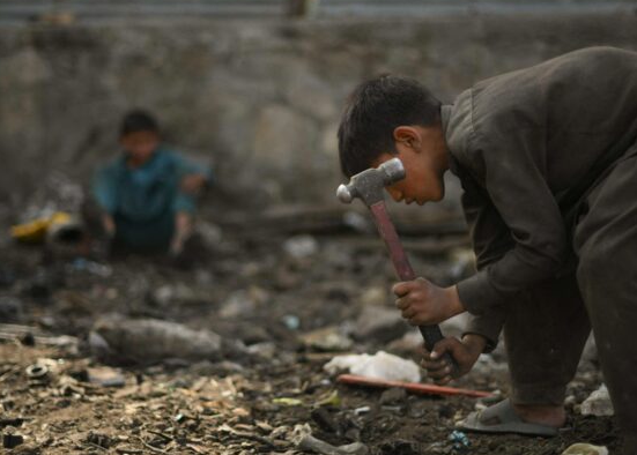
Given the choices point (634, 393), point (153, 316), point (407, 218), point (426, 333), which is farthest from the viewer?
point (407, 218)

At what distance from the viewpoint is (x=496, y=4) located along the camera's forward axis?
19.3 feet

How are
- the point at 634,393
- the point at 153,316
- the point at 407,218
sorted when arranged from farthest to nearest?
the point at 407,218 > the point at 153,316 > the point at 634,393

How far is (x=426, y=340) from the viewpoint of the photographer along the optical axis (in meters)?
2.49

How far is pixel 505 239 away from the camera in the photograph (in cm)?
255

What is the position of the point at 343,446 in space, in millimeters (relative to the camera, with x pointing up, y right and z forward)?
(-697, 81, 2712)

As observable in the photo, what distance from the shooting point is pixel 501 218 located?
8.32 feet

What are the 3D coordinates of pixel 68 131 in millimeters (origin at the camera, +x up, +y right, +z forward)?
(700, -1810, 6159)

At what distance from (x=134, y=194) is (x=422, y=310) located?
377 cm

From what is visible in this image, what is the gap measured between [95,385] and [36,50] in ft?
11.8

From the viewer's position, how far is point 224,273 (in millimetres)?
5437

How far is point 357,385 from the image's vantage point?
3221 mm

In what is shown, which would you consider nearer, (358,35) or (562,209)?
(562,209)

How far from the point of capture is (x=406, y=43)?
19.2 ft

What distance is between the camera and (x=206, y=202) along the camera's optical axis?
6.14 metres

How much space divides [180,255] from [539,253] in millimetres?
3609

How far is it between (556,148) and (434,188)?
368 millimetres

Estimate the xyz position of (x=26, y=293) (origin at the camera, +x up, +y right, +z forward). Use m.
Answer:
(-0.38, -1.65, 4.81)

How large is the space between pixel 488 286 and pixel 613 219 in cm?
37

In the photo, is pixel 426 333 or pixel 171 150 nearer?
pixel 426 333

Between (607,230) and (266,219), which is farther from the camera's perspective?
(266,219)

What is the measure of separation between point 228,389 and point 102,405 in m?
0.51

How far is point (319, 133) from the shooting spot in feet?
19.7
